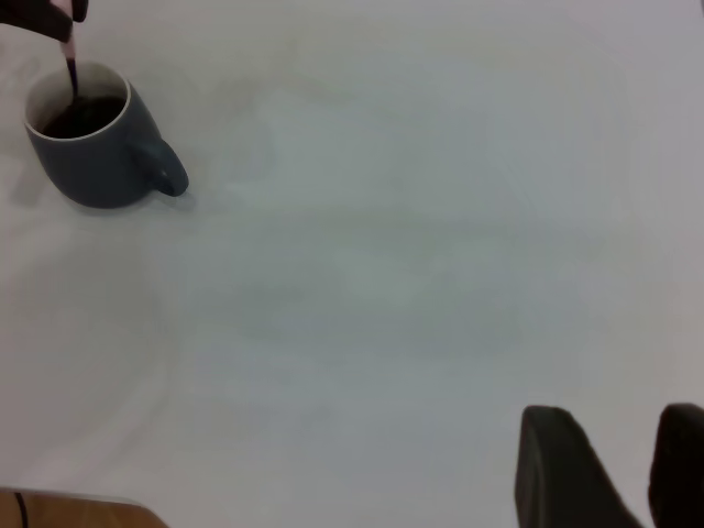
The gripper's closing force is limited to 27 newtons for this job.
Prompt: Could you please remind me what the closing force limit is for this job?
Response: The closing force limit is 27 newtons.

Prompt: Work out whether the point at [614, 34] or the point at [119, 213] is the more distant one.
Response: From the camera's viewpoint, the farther of the point at [614, 34] and the point at [119, 213] is the point at [614, 34].

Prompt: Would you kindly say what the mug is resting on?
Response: The mug is on a pale, smooth tabletop.

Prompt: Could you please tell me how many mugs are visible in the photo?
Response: One mug.

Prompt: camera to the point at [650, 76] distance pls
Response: The z-distance from the camera to the point at [650, 76] is 25.9 in.

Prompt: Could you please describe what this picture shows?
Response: A dark grey mug with dark contents stands at the upper left of a pale surface, with a thin pink and dark object dipping into it and two black gripper fingers at the lower right.

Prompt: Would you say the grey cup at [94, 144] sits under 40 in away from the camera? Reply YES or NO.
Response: YES

